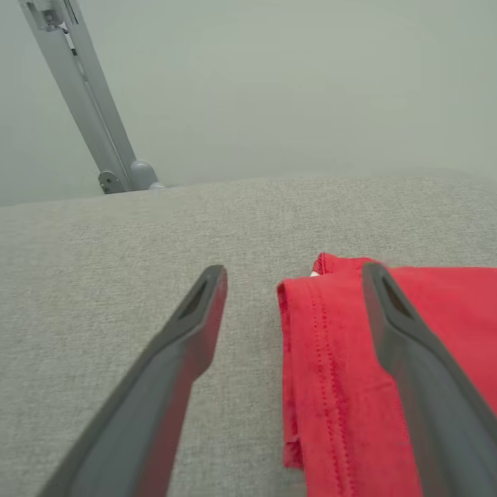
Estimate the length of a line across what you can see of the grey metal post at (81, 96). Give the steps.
True span ≈ 7.4 cm
Endpoints: (67, 103), (107, 85)
Span in pixels = √((107 - 67)² + (103 - 85)²) = 44 px
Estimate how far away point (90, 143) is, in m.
0.606
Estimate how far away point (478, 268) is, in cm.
20.8
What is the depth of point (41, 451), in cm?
15.8
